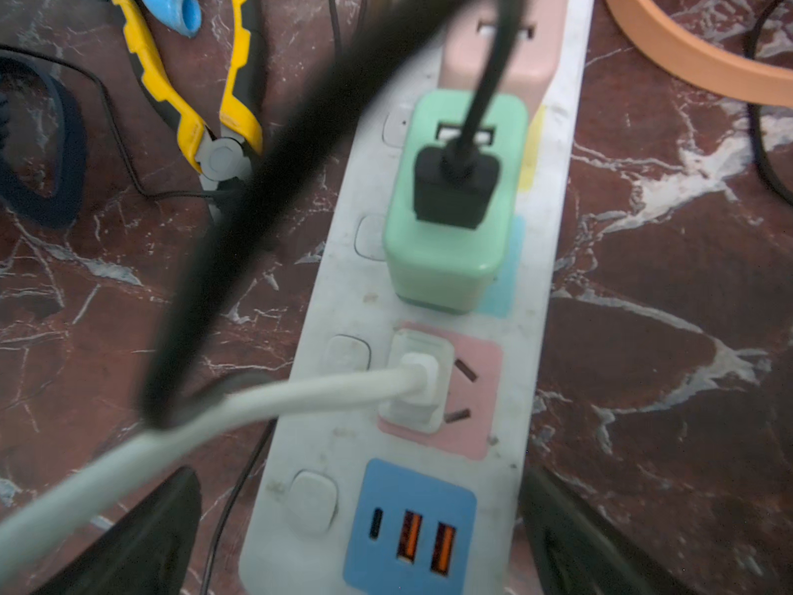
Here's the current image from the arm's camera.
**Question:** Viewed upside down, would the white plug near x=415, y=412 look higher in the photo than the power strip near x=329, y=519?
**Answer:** no

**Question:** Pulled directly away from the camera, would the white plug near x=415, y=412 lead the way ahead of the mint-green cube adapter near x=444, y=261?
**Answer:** yes

